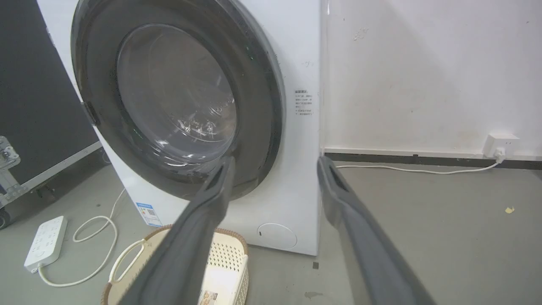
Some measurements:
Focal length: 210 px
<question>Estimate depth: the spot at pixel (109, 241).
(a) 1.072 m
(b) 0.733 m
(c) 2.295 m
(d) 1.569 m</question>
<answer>(b)</answer>
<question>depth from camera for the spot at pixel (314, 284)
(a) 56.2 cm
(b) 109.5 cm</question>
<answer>(a)</answer>
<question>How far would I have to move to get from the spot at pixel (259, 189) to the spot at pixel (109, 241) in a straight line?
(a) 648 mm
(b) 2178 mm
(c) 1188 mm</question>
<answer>(a)</answer>
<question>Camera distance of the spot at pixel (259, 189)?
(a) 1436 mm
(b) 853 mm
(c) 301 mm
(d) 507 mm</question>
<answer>(d)</answer>
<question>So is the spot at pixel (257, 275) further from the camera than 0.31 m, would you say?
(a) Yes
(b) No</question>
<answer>(a)</answer>
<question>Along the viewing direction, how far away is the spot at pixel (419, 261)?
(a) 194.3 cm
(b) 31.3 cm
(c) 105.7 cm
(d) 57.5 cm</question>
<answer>(d)</answer>
